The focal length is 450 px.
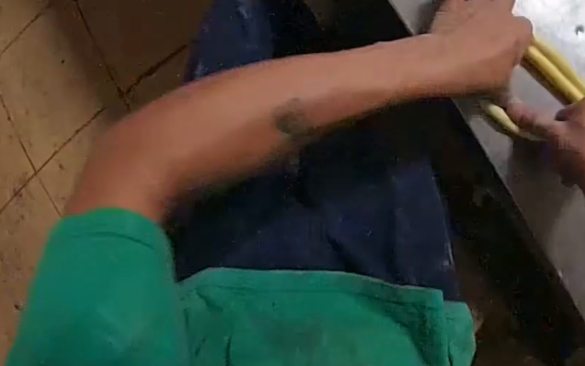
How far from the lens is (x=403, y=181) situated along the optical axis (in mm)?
429

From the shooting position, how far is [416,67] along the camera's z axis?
0.934ft

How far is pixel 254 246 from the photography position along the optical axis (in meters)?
0.42

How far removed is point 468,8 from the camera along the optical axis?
1.057ft

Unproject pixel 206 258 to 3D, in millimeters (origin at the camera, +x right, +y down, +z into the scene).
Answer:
(-86, 72, 427)

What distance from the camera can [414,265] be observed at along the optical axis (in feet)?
1.35

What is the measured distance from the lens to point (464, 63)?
0.960 ft

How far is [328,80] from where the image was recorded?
0.27m

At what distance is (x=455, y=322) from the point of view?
420 mm

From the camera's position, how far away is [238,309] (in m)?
0.40
